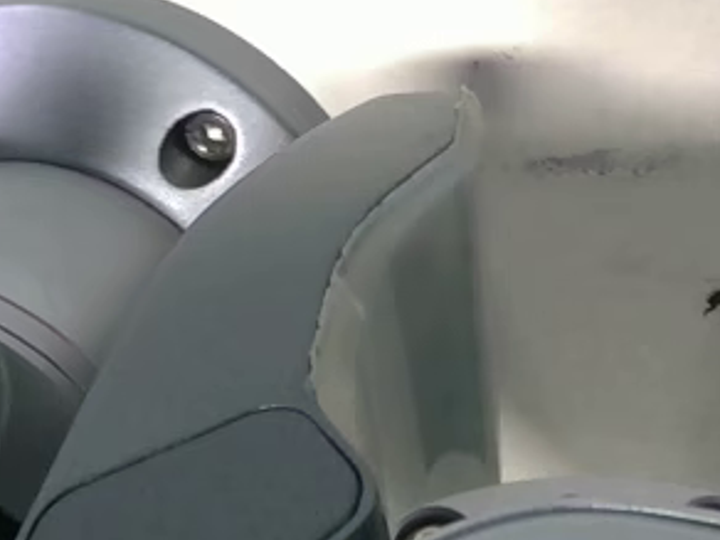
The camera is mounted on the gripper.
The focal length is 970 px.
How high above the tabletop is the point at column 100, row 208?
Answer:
Its height is 30 millimetres.
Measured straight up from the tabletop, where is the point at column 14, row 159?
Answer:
Its height is 26 millimetres.
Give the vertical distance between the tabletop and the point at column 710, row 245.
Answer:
Its height is 0 millimetres.
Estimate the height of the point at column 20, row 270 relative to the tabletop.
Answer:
Its height is 48 millimetres.
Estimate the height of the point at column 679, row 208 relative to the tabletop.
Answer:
Its height is 0 millimetres.
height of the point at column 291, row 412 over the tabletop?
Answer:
It's 92 millimetres up.
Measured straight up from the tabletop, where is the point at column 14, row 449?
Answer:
It's 75 millimetres up.
